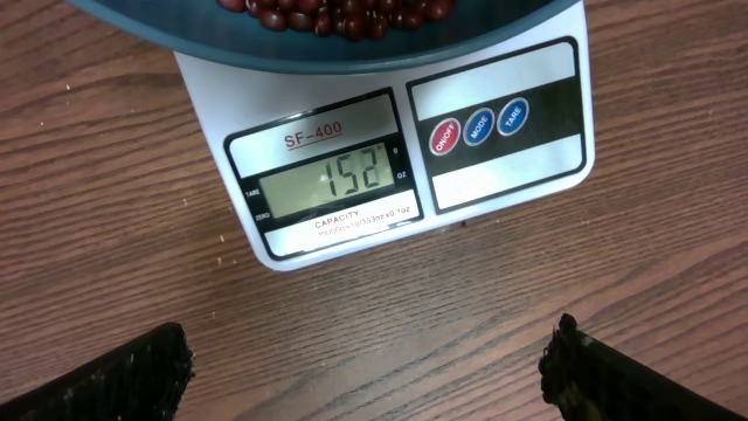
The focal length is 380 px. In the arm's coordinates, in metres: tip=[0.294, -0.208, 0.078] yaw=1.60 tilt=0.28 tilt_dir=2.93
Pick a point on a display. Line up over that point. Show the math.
Display: pixel (352, 173)
Where the gripper would land: (361, 248)
Offset right in the picture ≈ -0.004 m
Offset up in the picture ≈ 0.038 m
Picture right, in the arm's axes = (cos(yaw), sin(yaw)) = (cos(1.60), sin(1.60)) = (-0.029, 1.000)
Picture up, in the arm's axes = (-sin(yaw), cos(yaw)) = (-1.000, -0.029)
Move = offset right * picture right + offset up * picture up = -0.004 * (-0.029, 1.000) + 0.038 * (-1.000, -0.029) = (-0.038, -0.005) m
Target = tip + move = (0.294, -0.208) + (-0.038, -0.005) = (0.256, -0.213) m
Length of the move = sqrt((-0.038)^2 + (-0.005)^2) = 0.038 m
Lined up to begin with (within 0.02 m)? 0.038 >= 0.02, so no
